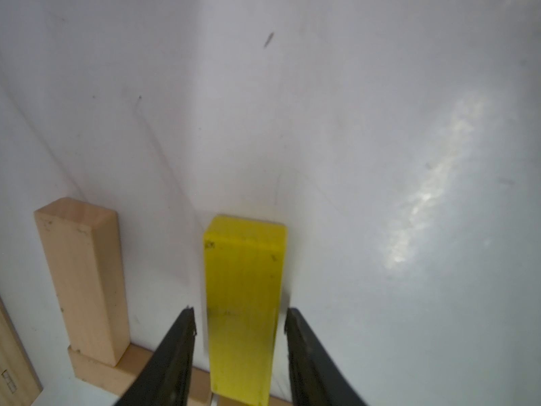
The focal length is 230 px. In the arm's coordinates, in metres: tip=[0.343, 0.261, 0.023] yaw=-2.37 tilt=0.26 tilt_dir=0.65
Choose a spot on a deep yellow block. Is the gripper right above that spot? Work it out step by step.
Deep yellow block: pixel (244, 244)
Going straight down, the gripper lands at: (239, 324)
Error right in the picture ≈ 0.002 m
Error up in the picture ≈ 0.039 m
Picture right, in the arm's axes = (cos(yaw), sin(yaw)) = (cos(-2.37), sin(-2.37)) = (-0.717, -0.697)
Picture up, in the arm's axes = (-sin(yaw), cos(yaw)) = (0.697, -0.717)
Move = error right · picture right + error up · picture up = 0.002 · (-0.717, -0.697) + 0.039 · (0.697, -0.717) = (0.026, -0.029) m
New position = tip + move = (0.343, 0.261) + (0.026, -0.029) = (0.369, 0.232) m
Length of the move = √(0.026² + (-0.029)²) = 0.039 m
Lined up (within 0.02 m)? 0.039 ≥ 0.02, so no
